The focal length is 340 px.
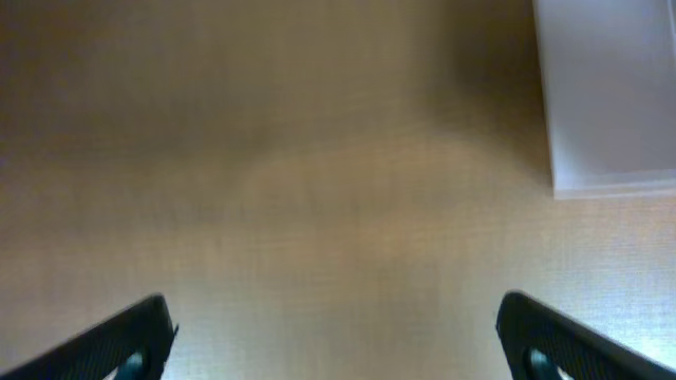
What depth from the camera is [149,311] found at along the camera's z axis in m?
0.09

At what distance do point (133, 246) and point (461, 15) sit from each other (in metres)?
0.28

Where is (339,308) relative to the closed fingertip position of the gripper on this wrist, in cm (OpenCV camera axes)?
(0.1, 4.4, 13.0)

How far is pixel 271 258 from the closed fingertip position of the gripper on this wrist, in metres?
0.14

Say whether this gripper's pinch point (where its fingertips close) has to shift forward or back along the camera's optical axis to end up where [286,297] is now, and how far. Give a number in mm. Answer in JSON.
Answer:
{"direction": "forward", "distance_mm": 134}

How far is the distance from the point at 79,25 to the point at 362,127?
236mm

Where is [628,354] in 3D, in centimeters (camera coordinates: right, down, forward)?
(5.2, 3.0, 6.2)

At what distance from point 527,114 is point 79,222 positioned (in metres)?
0.32

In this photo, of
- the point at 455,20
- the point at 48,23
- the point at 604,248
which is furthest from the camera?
the point at 48,23

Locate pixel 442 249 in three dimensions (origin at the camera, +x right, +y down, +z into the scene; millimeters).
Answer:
(67, 38, 224)

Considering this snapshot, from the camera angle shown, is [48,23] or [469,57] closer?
[469,57]

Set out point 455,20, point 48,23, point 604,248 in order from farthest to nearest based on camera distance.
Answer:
point 48,23, point 455,20, point 604,248

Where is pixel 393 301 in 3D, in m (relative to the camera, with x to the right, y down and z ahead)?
(0.035, 0.072, 0.223)

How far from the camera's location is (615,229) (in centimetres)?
21.6

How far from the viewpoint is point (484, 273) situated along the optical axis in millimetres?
220

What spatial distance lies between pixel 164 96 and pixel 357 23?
151 mm

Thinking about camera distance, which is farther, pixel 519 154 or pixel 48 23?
pixel 48 23

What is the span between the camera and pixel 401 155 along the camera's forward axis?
232 mm

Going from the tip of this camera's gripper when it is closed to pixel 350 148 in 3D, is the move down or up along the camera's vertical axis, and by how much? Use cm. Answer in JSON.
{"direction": "up", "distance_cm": 6.3}

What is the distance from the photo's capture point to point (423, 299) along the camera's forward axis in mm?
222

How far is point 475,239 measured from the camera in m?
0.22

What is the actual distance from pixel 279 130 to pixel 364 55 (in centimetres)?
8.0

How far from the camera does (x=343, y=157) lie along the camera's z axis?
0.773ft

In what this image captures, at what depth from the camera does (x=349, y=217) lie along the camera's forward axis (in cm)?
23.1

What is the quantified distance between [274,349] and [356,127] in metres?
0.16

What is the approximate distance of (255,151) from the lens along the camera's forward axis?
0.24 meters
